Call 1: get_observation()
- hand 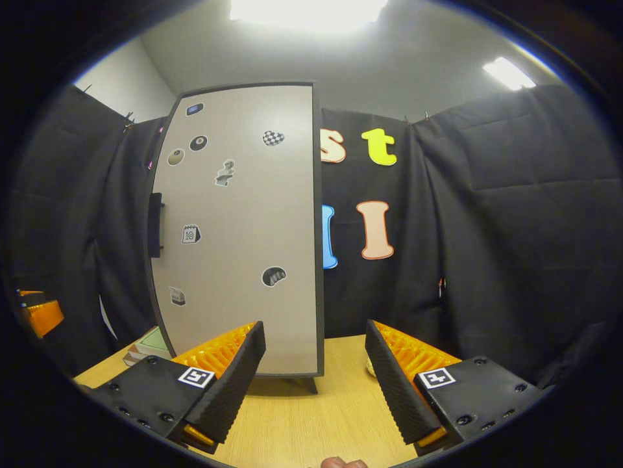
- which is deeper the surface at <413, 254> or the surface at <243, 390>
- The surface at <413, 254>
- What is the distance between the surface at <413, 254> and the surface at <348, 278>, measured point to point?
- About 32.8 centimetres
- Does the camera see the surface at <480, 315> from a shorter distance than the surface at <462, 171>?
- Yes
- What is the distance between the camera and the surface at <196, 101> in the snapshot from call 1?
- About 36.6 centimetres
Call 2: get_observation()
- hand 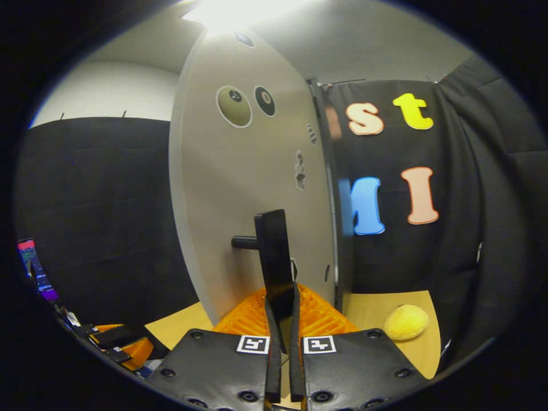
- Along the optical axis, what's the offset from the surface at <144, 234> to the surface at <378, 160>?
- About -6.3 centimetres
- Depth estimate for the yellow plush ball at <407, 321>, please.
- About 14.5 centimetres
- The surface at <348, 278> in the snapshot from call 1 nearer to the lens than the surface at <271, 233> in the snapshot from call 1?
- No
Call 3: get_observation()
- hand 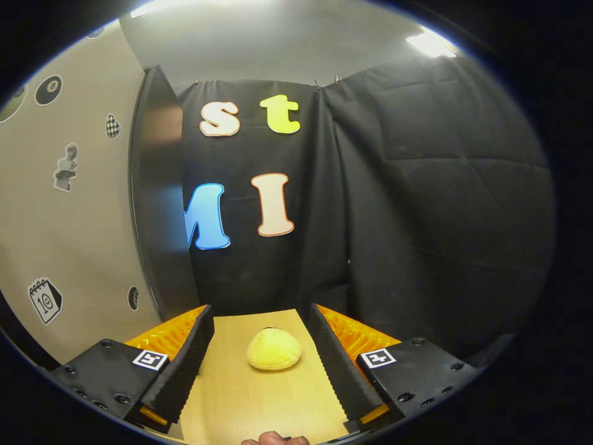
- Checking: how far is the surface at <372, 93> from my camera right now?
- About 28.0 centimetres
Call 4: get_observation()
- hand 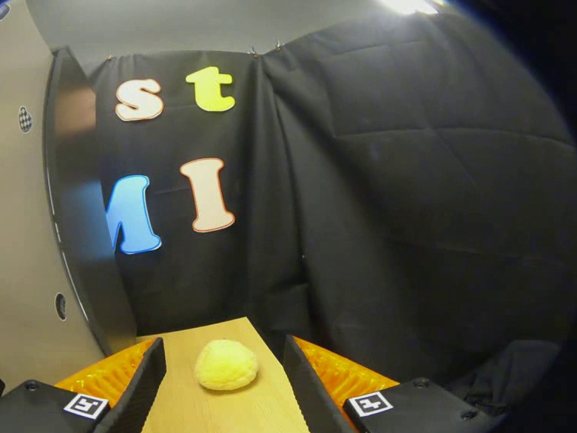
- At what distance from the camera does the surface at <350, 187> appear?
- About 33.3 centimetres
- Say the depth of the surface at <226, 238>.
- About 35.8 centimetres
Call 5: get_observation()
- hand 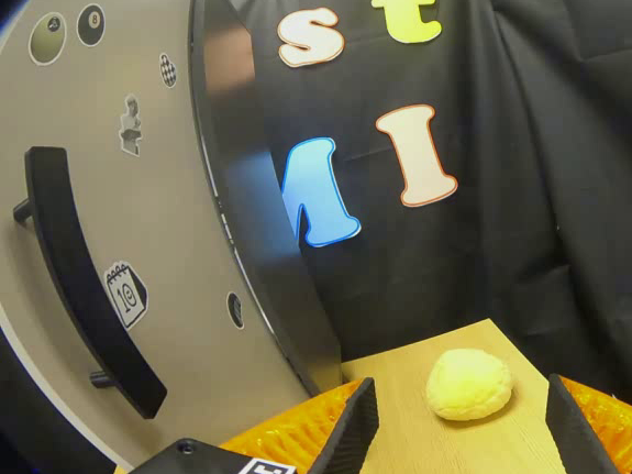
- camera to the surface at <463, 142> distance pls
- About 34.6 centimetres
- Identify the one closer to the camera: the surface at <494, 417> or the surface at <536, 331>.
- The surface at <494, 417>
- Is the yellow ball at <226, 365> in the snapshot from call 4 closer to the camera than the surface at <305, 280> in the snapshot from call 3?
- Yes
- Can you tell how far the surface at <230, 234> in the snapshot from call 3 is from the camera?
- About 31.4 centimetres
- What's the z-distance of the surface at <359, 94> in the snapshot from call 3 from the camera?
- About 30.6 centimetres
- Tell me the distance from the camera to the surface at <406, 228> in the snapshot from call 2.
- About 26.9 centimetres
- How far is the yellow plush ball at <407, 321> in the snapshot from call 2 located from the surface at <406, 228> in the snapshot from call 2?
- About 19.3 centimetres
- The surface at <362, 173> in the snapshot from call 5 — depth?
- About 36.2 centimetres
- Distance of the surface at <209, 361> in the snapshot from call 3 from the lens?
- About 19.1 centimetres
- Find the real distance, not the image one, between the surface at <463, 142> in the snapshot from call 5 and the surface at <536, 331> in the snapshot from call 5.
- About 27.5 centimetres
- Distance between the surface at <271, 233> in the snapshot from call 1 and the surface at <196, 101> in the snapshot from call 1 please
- About 45.1 centimetres
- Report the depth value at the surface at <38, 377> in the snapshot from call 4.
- About 4.1 centimetres
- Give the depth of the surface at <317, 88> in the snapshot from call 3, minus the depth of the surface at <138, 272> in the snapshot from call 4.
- 8.2 centimetres
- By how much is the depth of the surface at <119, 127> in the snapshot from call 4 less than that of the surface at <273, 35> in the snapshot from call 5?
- 7.8 centimetres
